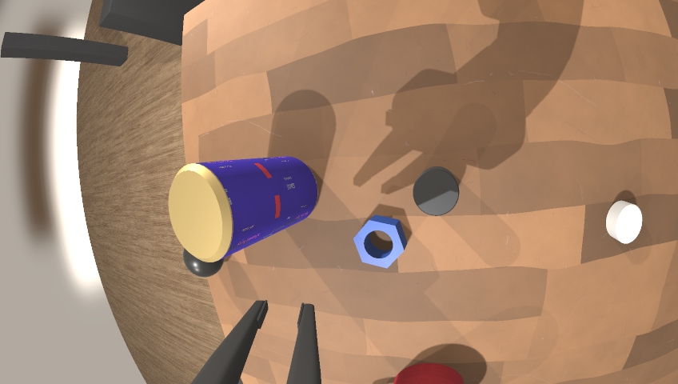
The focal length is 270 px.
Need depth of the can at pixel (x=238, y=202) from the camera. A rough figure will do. 154mm, roughly.
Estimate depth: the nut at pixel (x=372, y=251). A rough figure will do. Maybe 233mm.
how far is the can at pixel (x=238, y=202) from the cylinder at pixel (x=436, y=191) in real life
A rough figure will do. It's about 131mm.
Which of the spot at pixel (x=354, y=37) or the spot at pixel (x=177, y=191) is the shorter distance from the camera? That would be the spot at pixel (x=177, y=191).
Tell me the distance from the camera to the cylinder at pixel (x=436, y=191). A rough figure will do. Roughly 182mm from the viewpoint.
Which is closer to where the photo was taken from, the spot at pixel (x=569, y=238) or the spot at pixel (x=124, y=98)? The spot at pixel (x=569, y=238), by the look of it.
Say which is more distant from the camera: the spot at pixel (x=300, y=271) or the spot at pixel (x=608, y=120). The spot at pixel (x=300, y=271) is the farther one.
